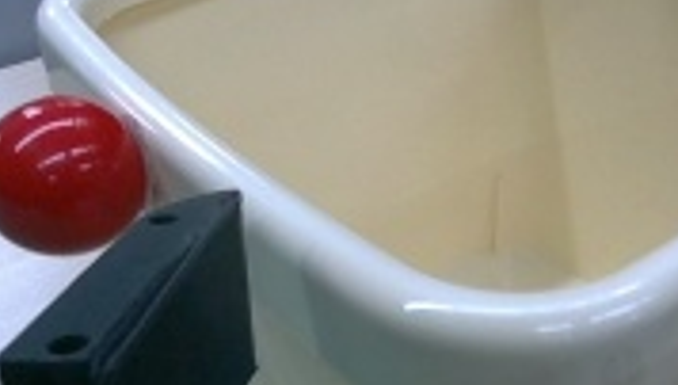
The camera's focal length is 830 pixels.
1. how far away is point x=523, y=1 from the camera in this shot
About 10.3 inches.
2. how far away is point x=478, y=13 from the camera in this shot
About 10.3 inches.
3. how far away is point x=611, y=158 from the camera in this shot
About 10.2 inches.
